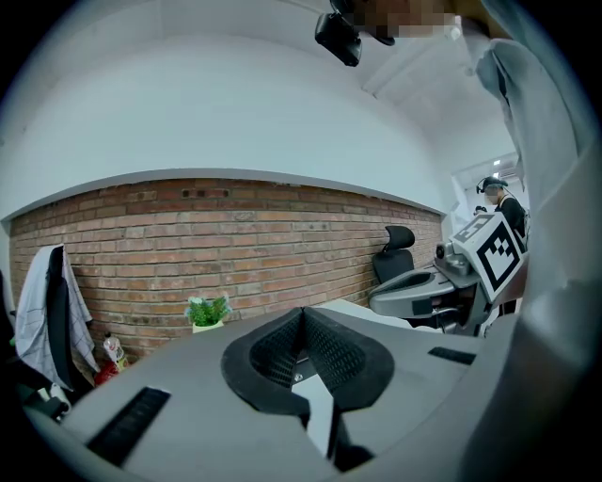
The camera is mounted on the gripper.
viewer distance to the potted plant at pixel (208,310): 45.9cm.
the spot at (218,145) z-depth: 50.4cm.
camera range gap the spot at (411,126) over the spot at (388,301): 141.7cm.
depth of the spot at (228,250): 62.4cm.
the spot at (354,119) depth from viewpoint: 91.0cm.
depth to the spot at (377,130): 104.2cm.
the spot at (191,298) depth from viewpoint: 45.8cm.
